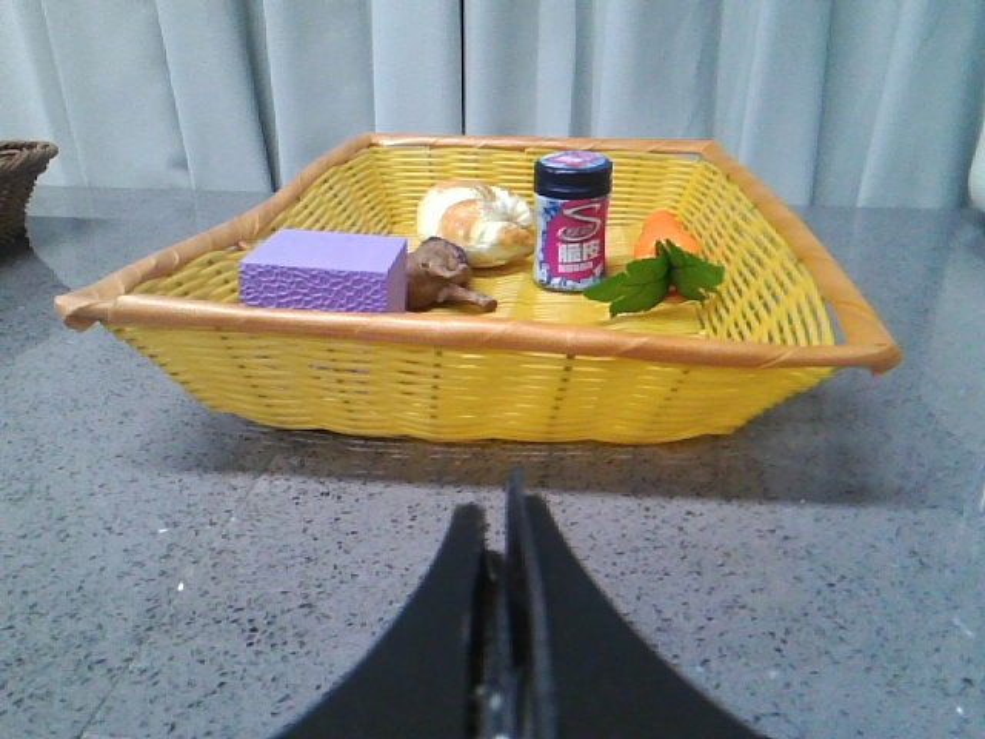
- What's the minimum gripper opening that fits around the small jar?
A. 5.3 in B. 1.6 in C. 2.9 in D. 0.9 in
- B. 1.6 in
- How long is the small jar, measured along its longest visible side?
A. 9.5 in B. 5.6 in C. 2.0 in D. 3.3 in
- D. 3.3 in
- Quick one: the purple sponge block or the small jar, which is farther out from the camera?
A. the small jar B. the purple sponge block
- A. the small jar
